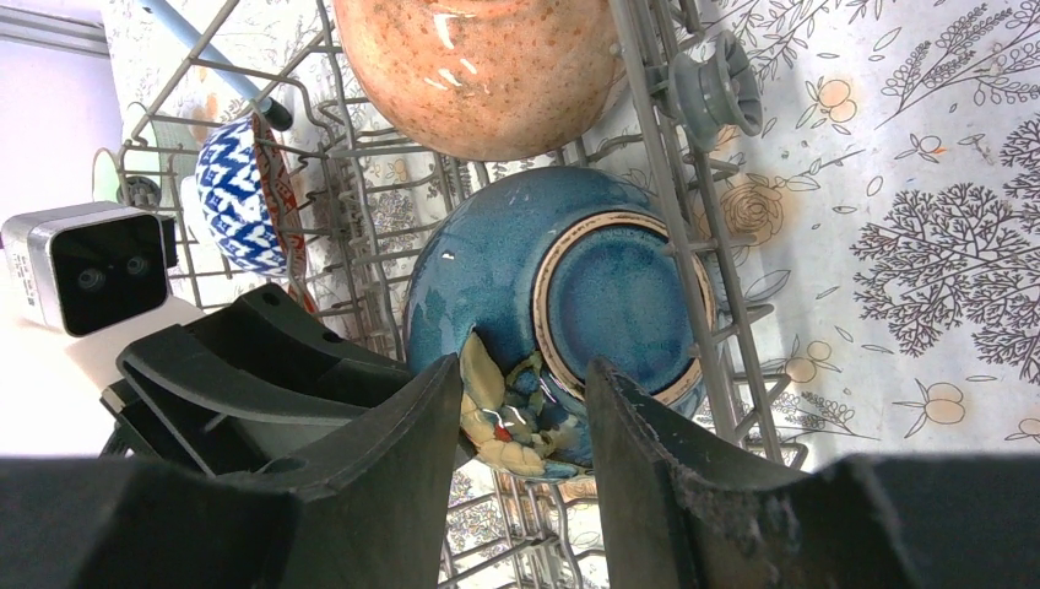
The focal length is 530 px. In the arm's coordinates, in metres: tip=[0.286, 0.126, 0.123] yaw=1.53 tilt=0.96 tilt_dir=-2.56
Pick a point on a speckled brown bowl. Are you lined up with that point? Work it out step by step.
Speckled brown bowl: at (488, 74)
Going straight down, the gripper lands at: (554, 355)
Offset right in the picture ≈ -0.037 m
Offset up in the picture ≈ 0.090 m
Picture right, in the arm's axes = (cos(yaw), sin(yaw)) = (cos(1.53), sin(1.53)) = (0.041, 0.999)
Picture up, in the arm's axes = (-sin(yaw), cos(yaw)) = (-0.999, 0.041)
Move = offset right × picture right + offset up × picture up = -0.037 × (0.041, 0.999) + 0.090 × (-0.999, 0.041) = (-0.091, -0.033) m
Target = tip + move = (0.286, 0.126) + (-0.091, -0.033) = (0.195, 0.093) m
Length of the move = √((-0.091)² + (-0.033)²) = 0.097 m
Lined up (within 0.02 m)? 0.097 ≥ 0.02, so no
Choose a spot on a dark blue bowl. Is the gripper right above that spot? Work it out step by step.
Dark blue bowl: at (547, 275)
Going straight down, the gripper lands at: (554, 355)
Offset right in the picture ≈ -0.005 m
Offset up in the picture ≈ 0.024 m
Picture right, in the arm's axes = (cos(yaw), sin(yaw)) = (cos(1.53), sin(1.53)) = (0.041, 0.999)
Picture up, in the arm's axes = (-sin(yaw), cos(yaw)) = (-0.999, 0.041)
Move = offset right × picture right + offset up × picture up = -0.005 × (0.041, 0.999) + 0.024 × (-0.999, 0.041) = (-0.024, -0.004) m
Target = tip + move = (0.286, 0.126) + (-0.024, -0.004) = (0.262, 0.122) m
Length of the move = √((-0.024)² + (-0.004)²) = 0.024 m
Lined up (within 0.02 m)? 0.024 ≥ 0.02, so no
